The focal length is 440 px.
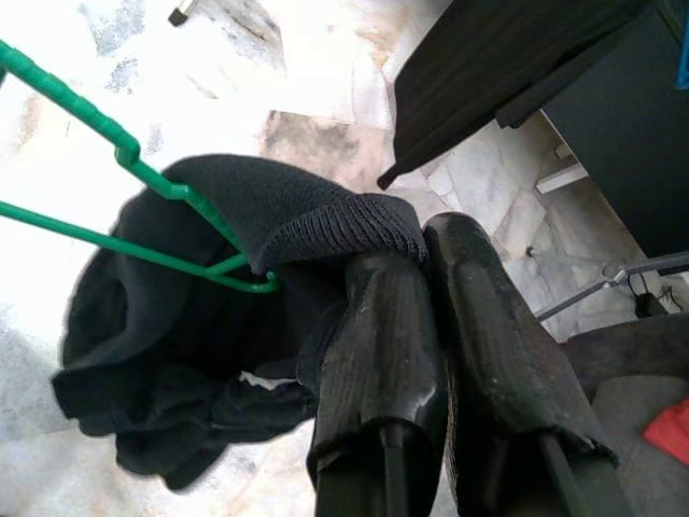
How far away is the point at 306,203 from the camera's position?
0.103 m

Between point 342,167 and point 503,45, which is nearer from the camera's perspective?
point 503,45

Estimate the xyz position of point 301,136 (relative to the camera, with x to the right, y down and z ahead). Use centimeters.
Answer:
(-9.8, -27.4, 102.5)

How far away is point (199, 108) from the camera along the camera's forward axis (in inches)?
35.98

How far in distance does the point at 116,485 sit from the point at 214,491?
15.9 cm

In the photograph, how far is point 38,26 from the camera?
0.797 metres

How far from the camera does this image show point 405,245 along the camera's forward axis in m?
0.079

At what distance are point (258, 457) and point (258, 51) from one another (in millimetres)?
886

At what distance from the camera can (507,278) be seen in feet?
0.243

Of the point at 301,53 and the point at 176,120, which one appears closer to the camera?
the point at 176,120

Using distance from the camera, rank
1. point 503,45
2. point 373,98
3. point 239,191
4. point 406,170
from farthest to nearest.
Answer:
point 373,98
point 406,170
point 503,45
point 239,191

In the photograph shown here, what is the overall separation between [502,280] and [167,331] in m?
0.194

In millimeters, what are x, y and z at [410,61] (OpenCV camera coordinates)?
(162, -458, 1044)

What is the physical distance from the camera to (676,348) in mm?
935

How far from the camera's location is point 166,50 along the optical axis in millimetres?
910

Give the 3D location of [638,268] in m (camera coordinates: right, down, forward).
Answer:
(0.668, 0.036, 0.977)

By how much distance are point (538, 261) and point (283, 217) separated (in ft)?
4.583

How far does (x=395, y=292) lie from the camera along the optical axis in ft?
0.221

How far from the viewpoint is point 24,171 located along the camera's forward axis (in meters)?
0.728

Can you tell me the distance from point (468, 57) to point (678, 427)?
31.24 inches

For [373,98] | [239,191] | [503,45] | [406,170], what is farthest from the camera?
[373,98]

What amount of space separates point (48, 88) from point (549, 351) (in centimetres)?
14.4

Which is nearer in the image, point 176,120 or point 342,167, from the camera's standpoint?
point 176,120
